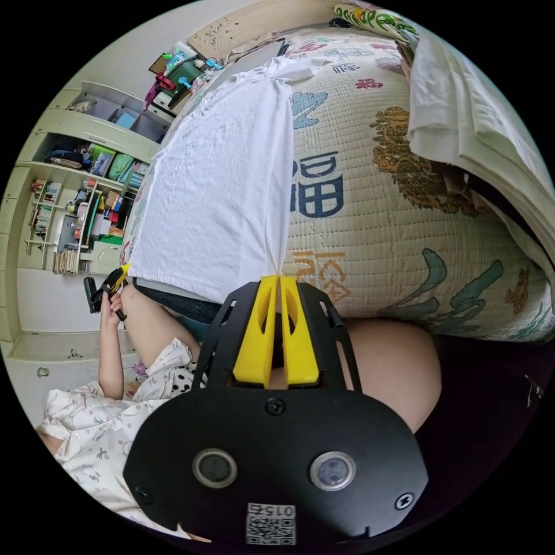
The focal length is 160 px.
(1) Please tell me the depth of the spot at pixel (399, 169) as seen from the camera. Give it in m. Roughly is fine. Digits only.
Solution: 0.12
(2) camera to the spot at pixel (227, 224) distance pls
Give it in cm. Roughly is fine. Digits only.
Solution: 22
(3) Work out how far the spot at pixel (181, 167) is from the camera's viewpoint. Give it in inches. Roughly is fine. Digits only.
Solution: 13
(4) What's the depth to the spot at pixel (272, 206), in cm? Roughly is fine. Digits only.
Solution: 20
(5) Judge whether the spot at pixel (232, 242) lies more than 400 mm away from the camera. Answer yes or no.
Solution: No
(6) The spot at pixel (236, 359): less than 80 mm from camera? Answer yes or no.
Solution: Yes
